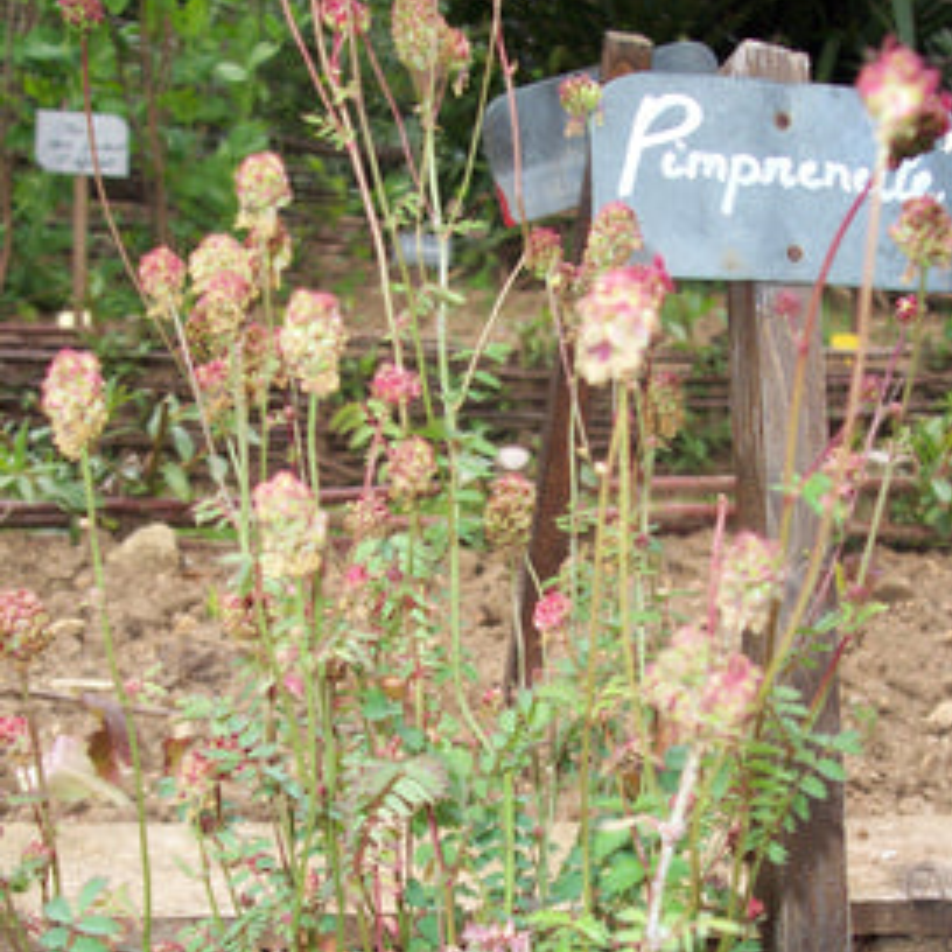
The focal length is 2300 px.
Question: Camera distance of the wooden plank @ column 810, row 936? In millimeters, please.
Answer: The camera is separated from the wooden plank @ column 810, row 936 by 944 millimeters.

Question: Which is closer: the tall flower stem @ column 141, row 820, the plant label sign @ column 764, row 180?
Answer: The nearer to the camera, of the tall flower stem @ column 141, row 820 and the plant label sign @ column 764, row 180, is the tall flower stem.

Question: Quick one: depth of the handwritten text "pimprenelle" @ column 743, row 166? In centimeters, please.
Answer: From where the picture was taken, the handwritten text "pimprenelle" @ column 743, row 166 is about 99.6 centimeters away.

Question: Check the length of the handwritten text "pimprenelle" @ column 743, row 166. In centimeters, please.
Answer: The span of the handwritten text "pimprenelle" @ column 743, row 166 along its longest direction is 13.9 centimeters.

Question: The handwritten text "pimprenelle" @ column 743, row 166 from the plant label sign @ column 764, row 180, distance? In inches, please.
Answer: The direct distance between the handwritten text "pimprenelle" @ column 743, row 166 and the plant label sign @ column 764, row 180 works out to 0.4 inches.

